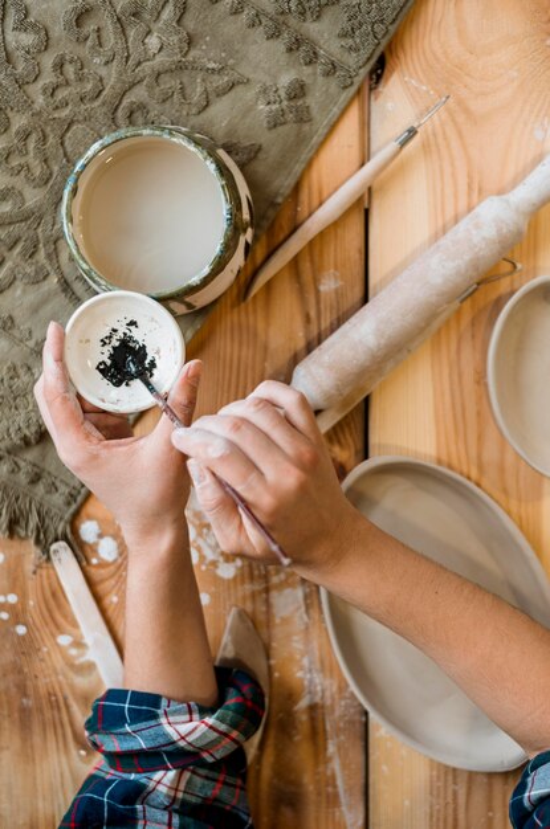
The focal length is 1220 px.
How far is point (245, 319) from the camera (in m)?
0.826
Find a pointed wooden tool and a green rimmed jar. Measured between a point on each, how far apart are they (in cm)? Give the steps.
Pointed wooden tool: pixel (335, 204), depth ≈ 80.0 cm
Green rimmed jar: pixel (158, 216), depth ≈ 78.4 cm
Difference in the image plane ≈ 11.6 cm
Depth difference = 80.0 - 78.4 = 1.6 cm
Total distance = sqrt(difference in the image plane^2 + depth difference^2) = sqrt(11.6^2 + 1.6^2) = 11.7 cm
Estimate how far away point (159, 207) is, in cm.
78.4
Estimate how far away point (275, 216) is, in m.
0.818
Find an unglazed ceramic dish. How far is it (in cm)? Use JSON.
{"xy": [143, 333], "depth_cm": 75.1}
